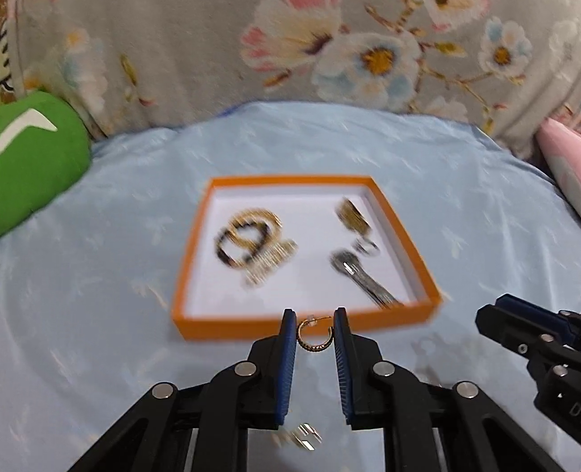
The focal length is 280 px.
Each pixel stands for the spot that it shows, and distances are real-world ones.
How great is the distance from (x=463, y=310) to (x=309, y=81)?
47.3 centimetres

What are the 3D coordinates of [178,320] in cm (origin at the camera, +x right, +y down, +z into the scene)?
(-7.9, 5.8, 17.5)

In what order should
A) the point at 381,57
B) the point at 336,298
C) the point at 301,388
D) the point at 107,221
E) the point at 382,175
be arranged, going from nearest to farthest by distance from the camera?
the point at 301,388 < the point at 336,298 < the point at 107,221 < the point at 382,175 < the point at 381,57

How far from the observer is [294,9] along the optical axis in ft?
1.159

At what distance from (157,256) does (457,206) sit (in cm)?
40.3

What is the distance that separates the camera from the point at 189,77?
433mm

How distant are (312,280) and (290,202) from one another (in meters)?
0.126

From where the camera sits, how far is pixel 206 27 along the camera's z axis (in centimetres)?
36.2

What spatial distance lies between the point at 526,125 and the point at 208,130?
2.479 ft

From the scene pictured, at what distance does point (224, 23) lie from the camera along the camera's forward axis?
36.2cm

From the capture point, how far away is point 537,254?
27.4 cm

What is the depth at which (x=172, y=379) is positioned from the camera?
0.169 m

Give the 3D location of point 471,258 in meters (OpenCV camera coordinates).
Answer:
(0.212, 0.026, 0.272)

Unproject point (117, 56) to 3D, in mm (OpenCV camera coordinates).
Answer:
(-329, -332, 354)

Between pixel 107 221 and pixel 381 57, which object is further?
pixel 381 57

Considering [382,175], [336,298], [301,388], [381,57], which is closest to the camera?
[301,388]

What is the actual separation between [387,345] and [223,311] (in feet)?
0.447

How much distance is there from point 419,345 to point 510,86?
658mm

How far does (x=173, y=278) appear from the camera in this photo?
9.68 inches

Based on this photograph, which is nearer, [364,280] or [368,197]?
[364,280]

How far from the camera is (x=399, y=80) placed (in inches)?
18.56

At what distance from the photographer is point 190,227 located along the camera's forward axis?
305 mm

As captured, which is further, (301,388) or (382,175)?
(382,175)
